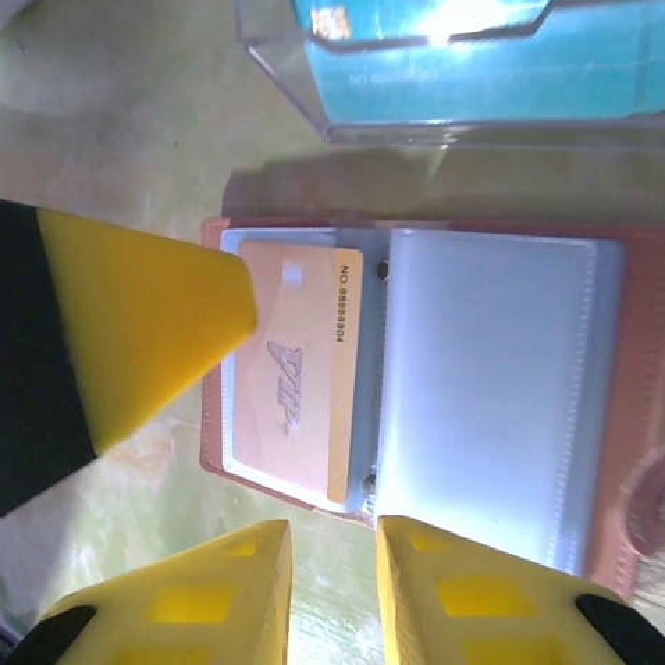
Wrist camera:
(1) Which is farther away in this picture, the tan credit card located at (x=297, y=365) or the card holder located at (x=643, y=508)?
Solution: tan credit card
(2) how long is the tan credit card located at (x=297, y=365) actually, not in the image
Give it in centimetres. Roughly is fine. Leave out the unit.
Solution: 8
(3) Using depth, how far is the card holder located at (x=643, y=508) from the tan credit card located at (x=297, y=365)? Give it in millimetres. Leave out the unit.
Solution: 112
